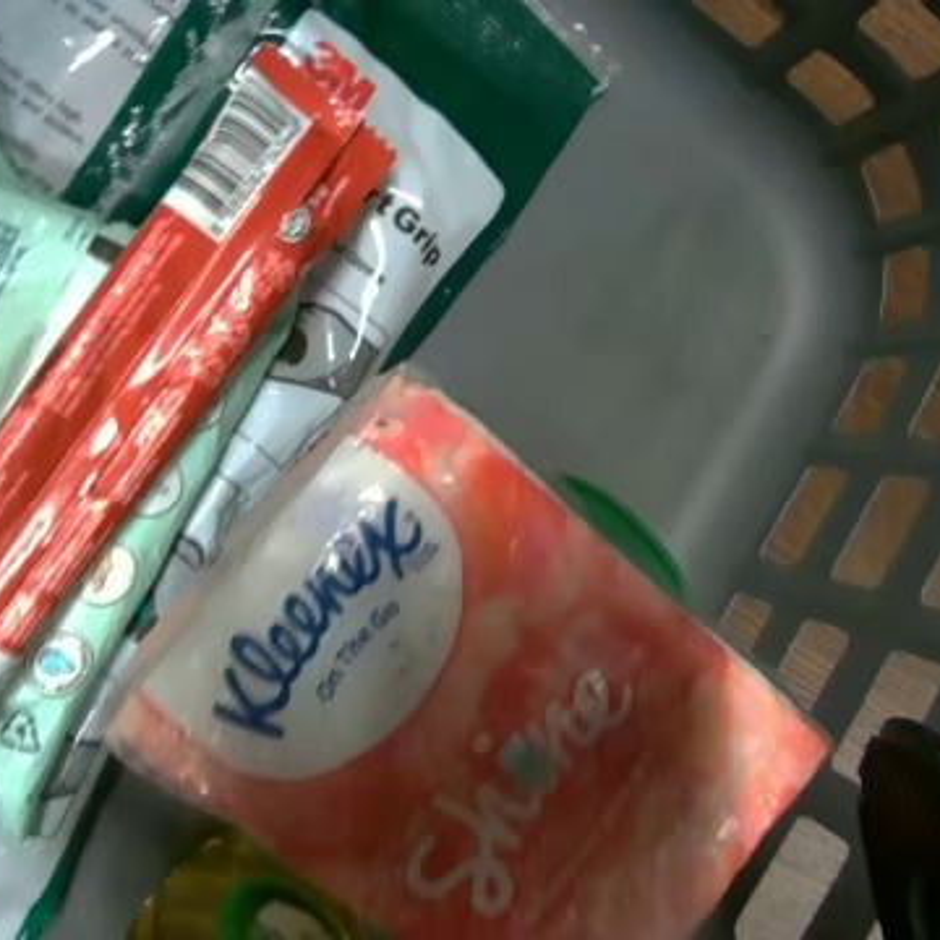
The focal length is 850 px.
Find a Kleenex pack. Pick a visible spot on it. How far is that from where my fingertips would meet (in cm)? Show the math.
Where the fingertips would meet: at (412, 771), depth ≈ 9.5 cm
Kleenex pack: at (473, 693), depth ≈ 9.4 cm
Forward = object depth - fingertip depth = 9.4 - 9.5 = -0.1 cm
Right of the fingertips ≈ 0.7 cm
Down from the fingertips ≈ -0.9 cm
Total distance = sqrt(forward^2 + right^2 + down^2) = sqrt((-0.1)^2 + 0.7^2 + (-0.9)^2) = 1.1 cm
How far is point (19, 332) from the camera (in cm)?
15.4
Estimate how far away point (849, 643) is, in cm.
16.8
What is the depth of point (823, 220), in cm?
21.3
